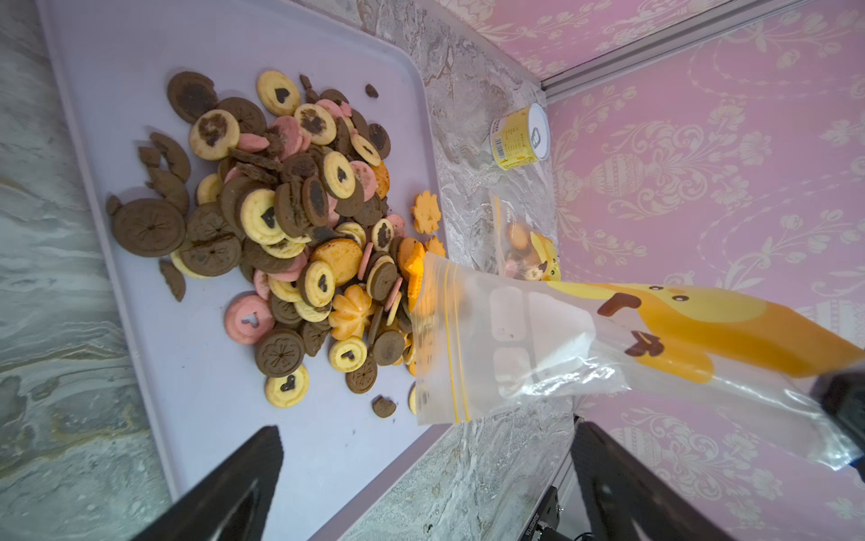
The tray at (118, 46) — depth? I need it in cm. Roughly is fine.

16 cm

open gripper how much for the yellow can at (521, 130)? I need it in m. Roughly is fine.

0.09 m

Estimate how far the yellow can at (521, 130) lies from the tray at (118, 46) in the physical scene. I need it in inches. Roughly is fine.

16 in

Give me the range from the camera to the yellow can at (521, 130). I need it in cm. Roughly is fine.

42 cm

